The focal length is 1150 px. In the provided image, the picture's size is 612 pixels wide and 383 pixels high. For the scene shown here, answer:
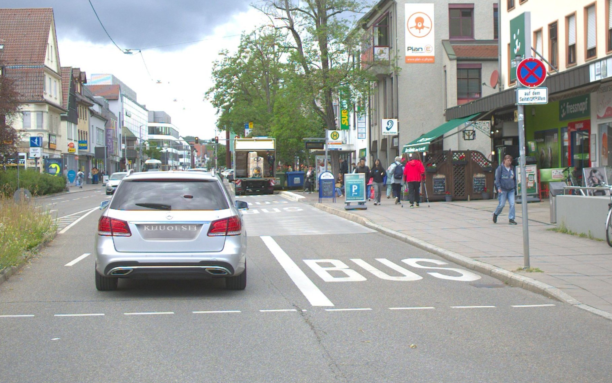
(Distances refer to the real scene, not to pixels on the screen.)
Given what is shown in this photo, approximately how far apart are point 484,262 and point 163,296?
5889 millimetres

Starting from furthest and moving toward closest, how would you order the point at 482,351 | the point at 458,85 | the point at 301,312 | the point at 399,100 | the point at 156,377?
the point at 399,100, the point at 458,85, the point at 301,312, the point at 482,351, the point at 156,377

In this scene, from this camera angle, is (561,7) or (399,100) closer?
(561,7)

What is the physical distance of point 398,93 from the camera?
205 feet

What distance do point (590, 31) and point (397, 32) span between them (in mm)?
29930

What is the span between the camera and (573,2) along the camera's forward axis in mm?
39043

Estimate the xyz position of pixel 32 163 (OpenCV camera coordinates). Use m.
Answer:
(-17.73, -1.83, 74.65)

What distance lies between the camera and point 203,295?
1337 cm

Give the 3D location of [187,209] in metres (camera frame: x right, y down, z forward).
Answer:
(-1.35, 0.20, 13.09)

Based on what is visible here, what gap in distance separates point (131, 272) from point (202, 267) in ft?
2.62

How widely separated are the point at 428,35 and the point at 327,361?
50881mm

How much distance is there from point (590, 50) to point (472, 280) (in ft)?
76.8

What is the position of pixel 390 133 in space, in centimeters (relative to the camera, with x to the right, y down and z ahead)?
(490, -331, 6668)

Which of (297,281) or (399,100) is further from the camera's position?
(399,100)

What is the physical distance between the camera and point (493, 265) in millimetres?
16753

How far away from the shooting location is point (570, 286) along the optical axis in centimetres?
1399

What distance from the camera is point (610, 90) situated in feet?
98.0

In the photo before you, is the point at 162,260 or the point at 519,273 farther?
the point at 519,273

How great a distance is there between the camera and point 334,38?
59.0 meters

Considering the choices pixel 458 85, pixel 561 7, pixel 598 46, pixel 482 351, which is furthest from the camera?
pixel 458 85

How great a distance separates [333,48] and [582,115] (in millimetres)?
23538

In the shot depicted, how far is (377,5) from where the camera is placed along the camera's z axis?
58.0m

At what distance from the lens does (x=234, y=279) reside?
13252mm
